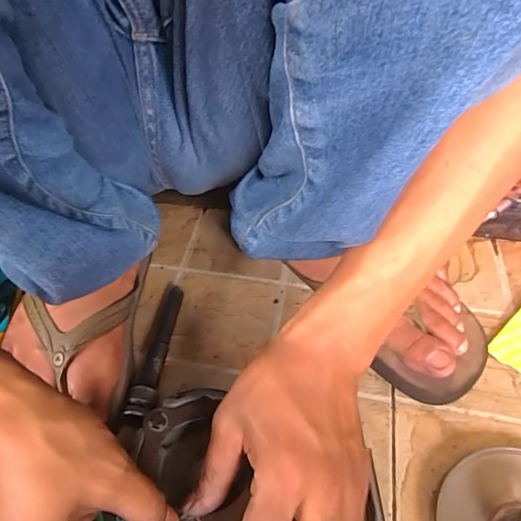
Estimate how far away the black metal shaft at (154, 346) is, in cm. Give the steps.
Edges: (173, 285), (134, 423)
True size ≈ 12.2 cm
Size in the image = √((173 - 134)² + (423 - 285)²) = 143 px
Focal length ≈ 450 px
Depth = focal length · true size / size in the image = 450 · 12.2 / 143 = 38.4 cm
